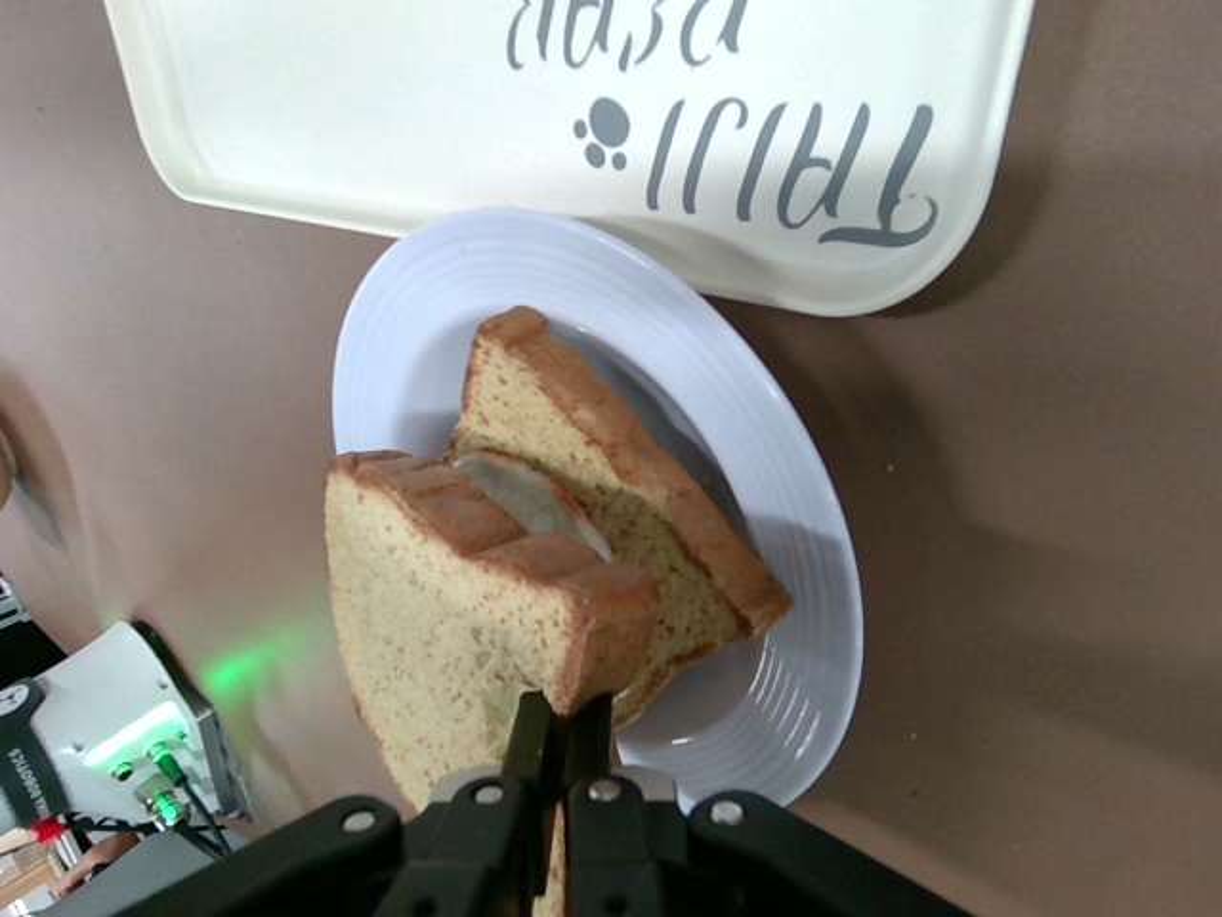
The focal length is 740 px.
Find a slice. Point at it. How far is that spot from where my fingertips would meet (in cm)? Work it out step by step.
Where the fingertips would meet: pixel (566, 730), depth ≈ 16.4 cm
Slice: pixel (537, 405), depth ≈ 21.1 cm
Ahead = object depth − fingertip depth = 21.1 − 16.4 = 4.7 cm
Right of the fingertips ≈ -1.1 cm
Down from the fingertips ≈ -7.6 cm
Straight-line distance = √(ahead² + right² + down²) = √(4.7² + (-1.1)² + (-7.6)²) = 9.0 cm
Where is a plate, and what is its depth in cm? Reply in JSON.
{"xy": [753, 717], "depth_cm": 22.0}
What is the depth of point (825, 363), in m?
0.201
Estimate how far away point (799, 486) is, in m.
0.181
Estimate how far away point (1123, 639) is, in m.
0.179
